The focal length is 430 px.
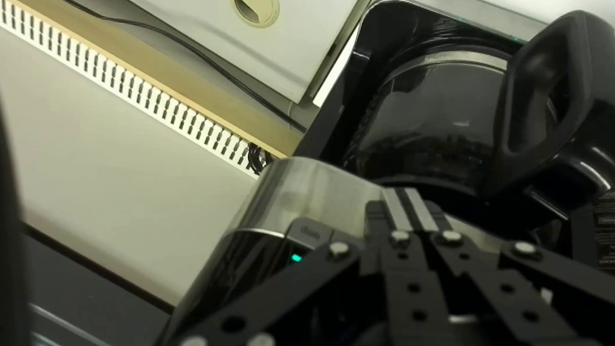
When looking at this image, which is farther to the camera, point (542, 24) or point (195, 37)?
point (195, 37)

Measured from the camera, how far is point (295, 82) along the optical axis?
649mm

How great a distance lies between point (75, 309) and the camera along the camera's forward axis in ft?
1.384

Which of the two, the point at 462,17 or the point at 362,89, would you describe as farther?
the point at 362,89

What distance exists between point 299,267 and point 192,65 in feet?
1.889

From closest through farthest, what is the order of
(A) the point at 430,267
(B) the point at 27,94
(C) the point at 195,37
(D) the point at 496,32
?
(A) the point at 430,267, (D) the point at 496,32, (B) the point at 27,94, (C) the point at 195,37

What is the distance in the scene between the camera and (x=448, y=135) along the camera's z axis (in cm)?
25.7

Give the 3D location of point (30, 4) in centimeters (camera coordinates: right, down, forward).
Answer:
(-35.5, -21.7, 56.5)

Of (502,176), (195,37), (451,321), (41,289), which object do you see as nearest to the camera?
(451,321)

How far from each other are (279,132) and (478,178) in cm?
39.0

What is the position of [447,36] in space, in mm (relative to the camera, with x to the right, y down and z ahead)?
(106, -103, 320)

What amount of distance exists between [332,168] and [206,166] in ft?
1.407

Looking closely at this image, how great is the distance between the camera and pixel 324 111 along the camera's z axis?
0.323 meters

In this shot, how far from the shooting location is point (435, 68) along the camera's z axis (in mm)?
304

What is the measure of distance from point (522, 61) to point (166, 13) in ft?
1.778

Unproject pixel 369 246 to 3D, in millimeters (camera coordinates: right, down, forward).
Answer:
(19, 23, 133)

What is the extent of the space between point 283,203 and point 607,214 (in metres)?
0.341

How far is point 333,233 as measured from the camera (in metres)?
0.175

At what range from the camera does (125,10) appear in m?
0.649

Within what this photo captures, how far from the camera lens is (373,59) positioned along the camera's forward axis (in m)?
0.355

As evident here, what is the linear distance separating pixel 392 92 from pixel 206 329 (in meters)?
0.254

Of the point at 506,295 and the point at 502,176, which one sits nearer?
the point at 506,295

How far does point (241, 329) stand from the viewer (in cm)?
9.1
